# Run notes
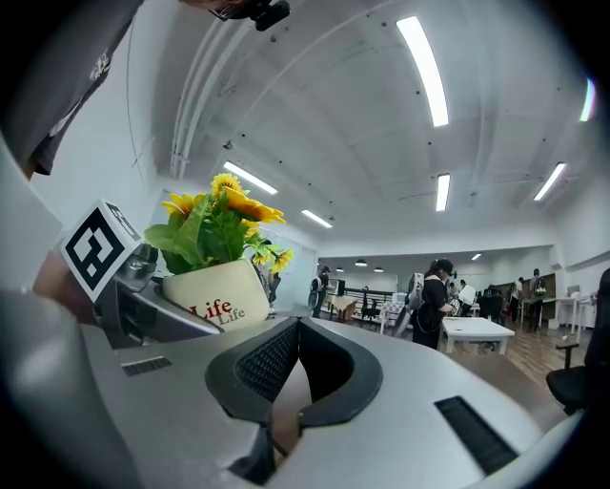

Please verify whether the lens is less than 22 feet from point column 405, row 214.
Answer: yes
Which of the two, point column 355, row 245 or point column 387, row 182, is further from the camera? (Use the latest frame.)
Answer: point column 355, row 245
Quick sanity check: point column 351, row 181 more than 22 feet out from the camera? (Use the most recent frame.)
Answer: no
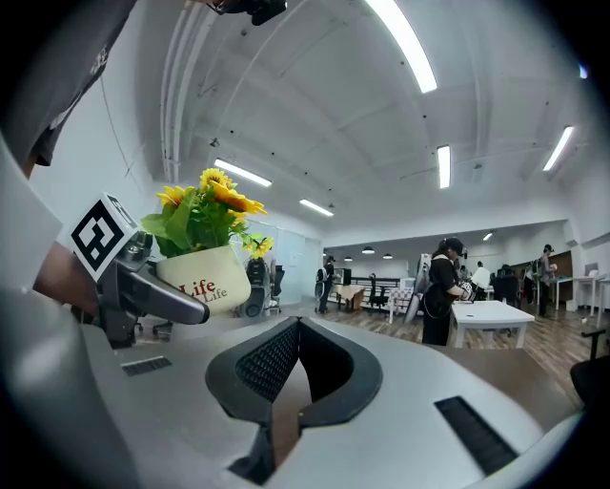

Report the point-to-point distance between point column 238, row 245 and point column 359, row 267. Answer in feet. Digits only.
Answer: 16.8
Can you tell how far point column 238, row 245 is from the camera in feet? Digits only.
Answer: 12.0
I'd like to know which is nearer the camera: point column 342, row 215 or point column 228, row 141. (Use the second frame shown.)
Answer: point column 228, row 141
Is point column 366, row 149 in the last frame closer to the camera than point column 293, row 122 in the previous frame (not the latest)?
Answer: no
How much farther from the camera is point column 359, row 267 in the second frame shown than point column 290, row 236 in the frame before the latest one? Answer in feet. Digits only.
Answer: 4.3
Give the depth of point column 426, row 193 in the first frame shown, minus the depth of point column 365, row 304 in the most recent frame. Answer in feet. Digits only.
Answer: -3.8
